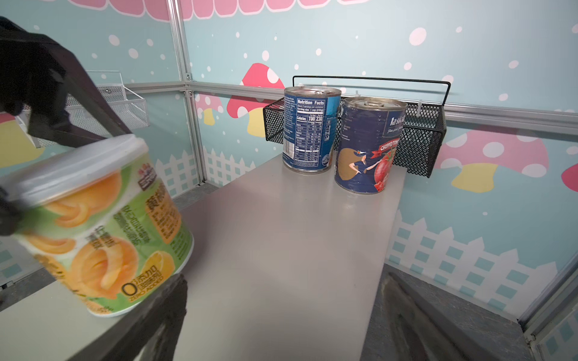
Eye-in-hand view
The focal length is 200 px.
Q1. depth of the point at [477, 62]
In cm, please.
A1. about 40 cm

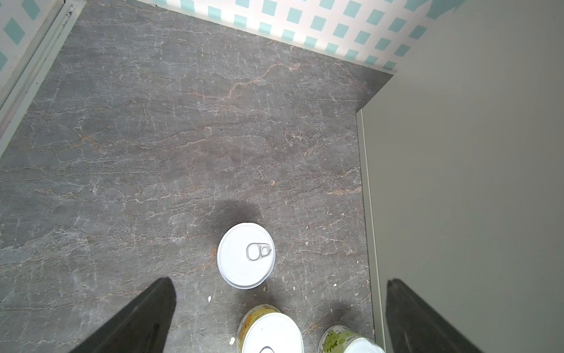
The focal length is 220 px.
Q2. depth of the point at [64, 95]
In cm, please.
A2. about 34 cm

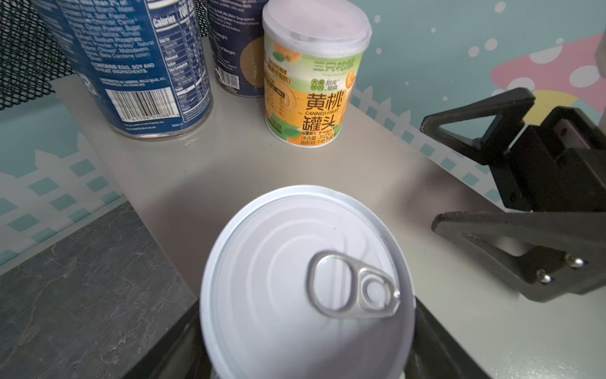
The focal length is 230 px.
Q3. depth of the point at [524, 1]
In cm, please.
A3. about 35 cm

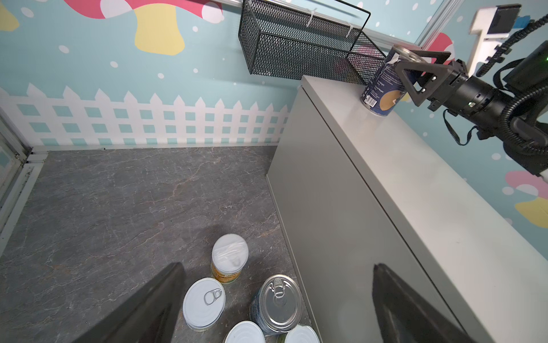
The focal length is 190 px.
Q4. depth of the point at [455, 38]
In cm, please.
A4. about 63 cm

